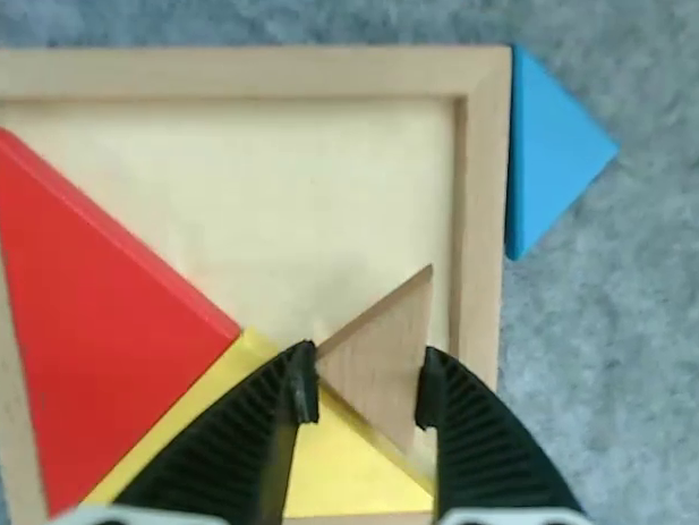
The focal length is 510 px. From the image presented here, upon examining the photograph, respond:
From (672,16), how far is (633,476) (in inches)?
4.81

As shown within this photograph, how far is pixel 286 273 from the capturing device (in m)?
0.128

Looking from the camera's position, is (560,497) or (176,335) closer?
(560,497)

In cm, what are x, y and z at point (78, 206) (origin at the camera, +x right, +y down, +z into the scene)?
(-6.0, -1.2, 11.7)

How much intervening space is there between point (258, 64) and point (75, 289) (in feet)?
0.215

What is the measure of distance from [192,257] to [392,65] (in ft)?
0.215

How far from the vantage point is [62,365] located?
12.2 cm

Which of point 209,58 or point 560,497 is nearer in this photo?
point 560,497

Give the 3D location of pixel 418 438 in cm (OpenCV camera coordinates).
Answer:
(1.8, 4.7, 13.6)

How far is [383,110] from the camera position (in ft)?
0.397

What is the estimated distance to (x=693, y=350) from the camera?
0.136 m

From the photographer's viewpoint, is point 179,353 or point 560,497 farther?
point 179,353

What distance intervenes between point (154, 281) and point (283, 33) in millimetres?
64

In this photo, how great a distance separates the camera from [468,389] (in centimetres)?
10.5

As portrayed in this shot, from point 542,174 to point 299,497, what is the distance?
102mm

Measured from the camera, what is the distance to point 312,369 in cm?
11.4

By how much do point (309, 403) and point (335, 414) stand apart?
0.078 feet

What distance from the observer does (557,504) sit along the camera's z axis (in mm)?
79

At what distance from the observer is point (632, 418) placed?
5.50 inches

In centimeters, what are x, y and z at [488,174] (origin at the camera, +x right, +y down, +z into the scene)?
(3.2, -2.1, 11.8)

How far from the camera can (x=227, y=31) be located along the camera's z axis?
0.117 m
